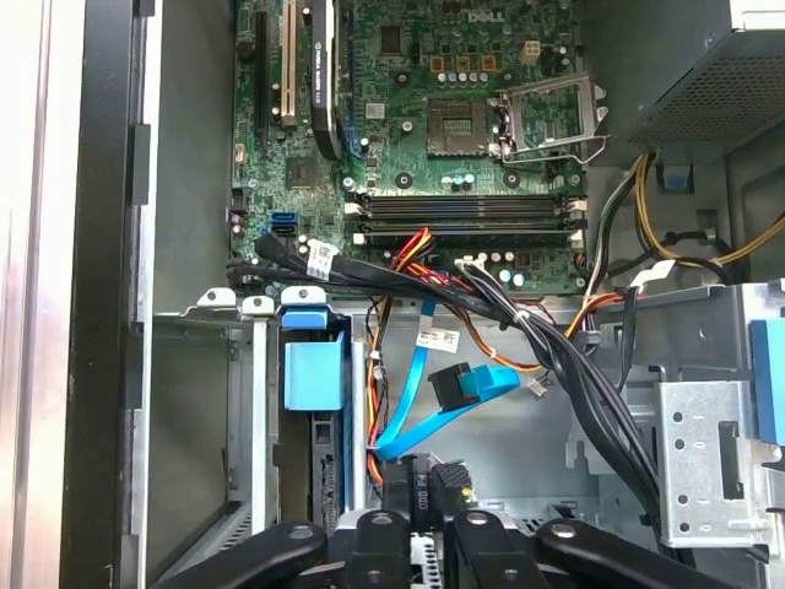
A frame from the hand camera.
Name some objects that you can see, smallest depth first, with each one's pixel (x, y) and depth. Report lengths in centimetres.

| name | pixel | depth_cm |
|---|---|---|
| blue plastic latch | [768, 336] | 17.4 |
| metal drive bracket | [719, 490] | 18.0 |
| blue plastic latch | [304, 318] | 18.6 |
| blue plastic latch | [313, 371] | 18.9 |
| metal drive bracket | [292, 295] | 19.0 |
| metal drive bracket | [218, 306] | 19.1 |
| black cable bundle | [605, 419] | 22.1 |
| black cable bundle | [347, 274] | 26.2 |
| yellow cable | [774, 230] | 27.8 |
| black cable bundle | [671, 238] | 34.3 |
| green motherboard | [418, 86] | 34.6 |
| blue plastic latch | [672, 182] | 34.7 |

